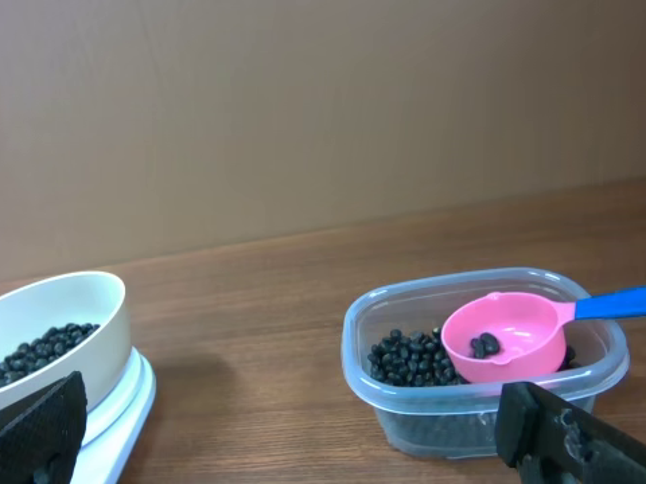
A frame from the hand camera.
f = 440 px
Q1. How far ahead along the tool axis is the bowl located at (80,297) from the TCP? Tell me briefly.
A1. 27.8cm forward.

Q2. How far forward must the end effector still travel before its fingertips draw level with the scoop located at (525,317)? Tell me briefly.
A2. Close to 18.1cm.

Q3. The bowl located at (80,297) sits on which side of the fingers, left or right? Tell me briefly.
A3. Looks like left.

